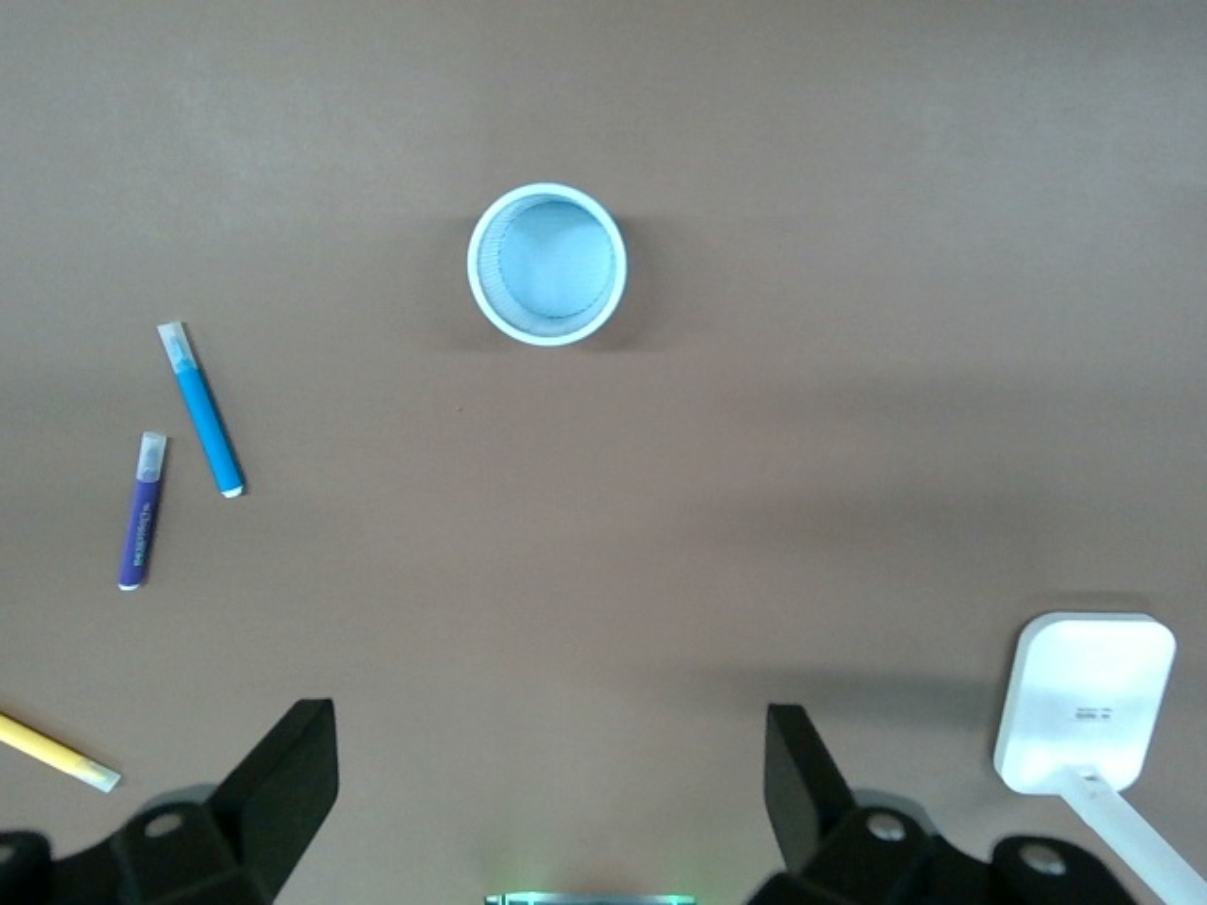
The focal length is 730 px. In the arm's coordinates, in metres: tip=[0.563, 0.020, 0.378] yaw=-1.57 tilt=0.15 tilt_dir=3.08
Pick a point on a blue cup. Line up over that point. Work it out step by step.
Blue cup: pixel (549, 264)
Where the gripper would land: (592, 397)
Offset right in the image ≈ -0.028 m
Offset up in the image ≈ 0.094 m
Image right, in the arm's axes = (cos(yaw), sin(yaw)) = (cos(-1.57), sin(-1.57)) = (0.001, -1.000)
Image up, in the arm's axes = (-sin(yaw), cos(yaw)) = (1.000, 0.001)
Move = offset right · image right + offset up · image up = -0.028 · (0.001, -1.000) + 0.094 · (1.000, 0.001) = (0.094, 0.028) m
Goal = tip + move = (0.563, 0.020) + (0.094, 0.028) = (0.657, 0.048) m
Distance to move = √(0.094² + 0.028²) = 0.098 m
Lined up already (within 0.02 m)? 0.098 ≥ 0.02, so no
